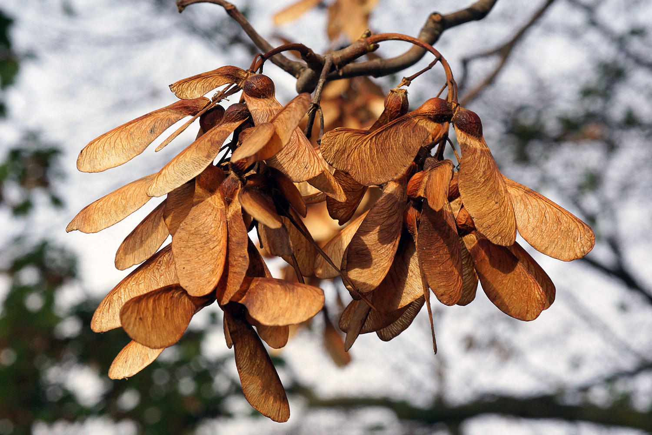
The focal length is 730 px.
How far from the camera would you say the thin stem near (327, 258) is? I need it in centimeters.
18.2 centimeters
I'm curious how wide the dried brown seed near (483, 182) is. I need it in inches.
0.4 inches
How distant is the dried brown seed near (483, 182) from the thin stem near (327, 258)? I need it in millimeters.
43 millimeters
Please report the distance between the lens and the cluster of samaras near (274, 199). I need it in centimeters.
18.2 centimeters
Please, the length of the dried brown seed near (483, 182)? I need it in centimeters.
3.5 centimeters
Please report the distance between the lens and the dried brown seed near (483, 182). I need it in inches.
7.0 inches
